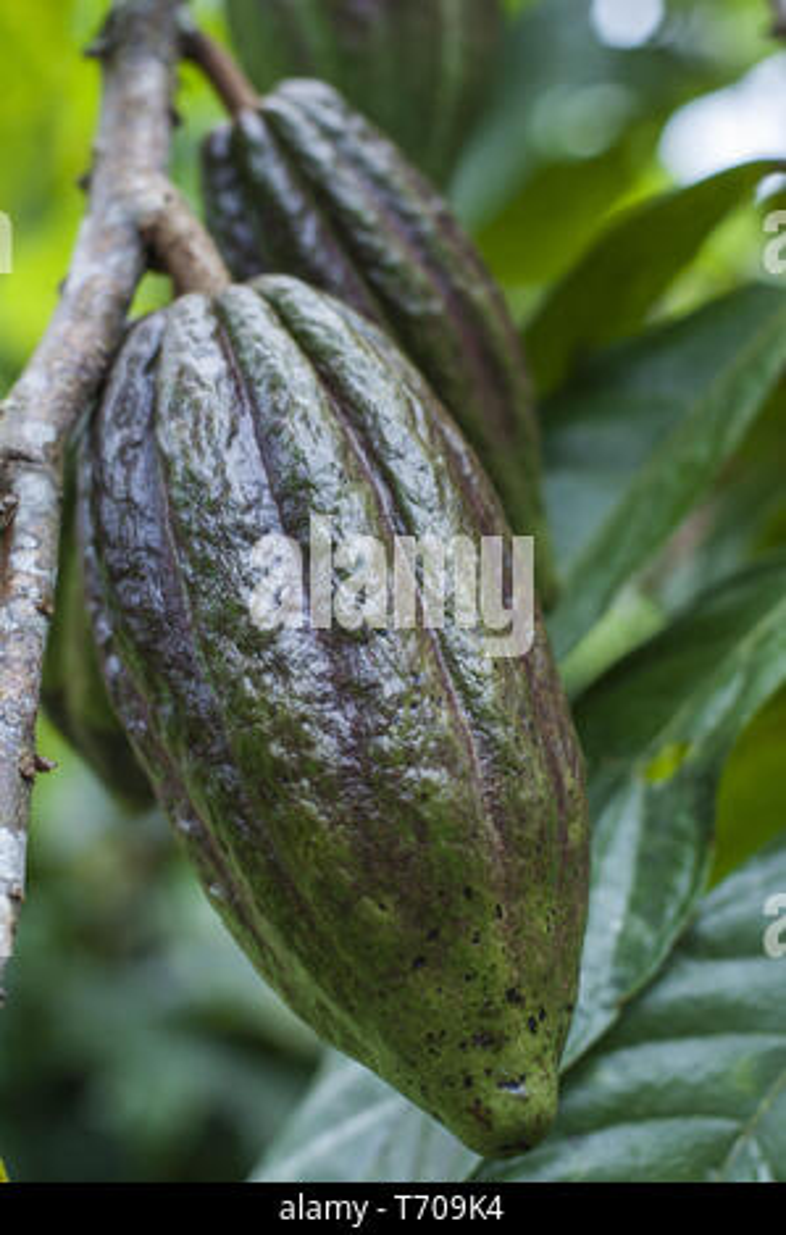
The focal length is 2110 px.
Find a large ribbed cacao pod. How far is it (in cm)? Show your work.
Pixel: (343, 729)
Edges: (185, 303), (508, 1146)
Apparent span = sqrt((508 - 185)^2 + (1146 - 303)^2) = 903 px
Real span ≈ 16.2 cm
Distance = focal length * real span / apparent span = 2110 * 16.2 / 903 = 37.9 cm
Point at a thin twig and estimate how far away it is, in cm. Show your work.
Pixel: (219, 69)
Edges: (182, 17), (251, 109)
Apparent span = sqrt((251 - 182)^2 + (109 - 17)^2) = 115 px
Real span ≈ 2.9 cm
Distance = focal length * real span / apparent span = 2110 * 2.9 / 115 = 53.2 cm
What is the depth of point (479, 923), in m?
0.364
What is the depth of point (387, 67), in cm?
60.4
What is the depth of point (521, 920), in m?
0.368
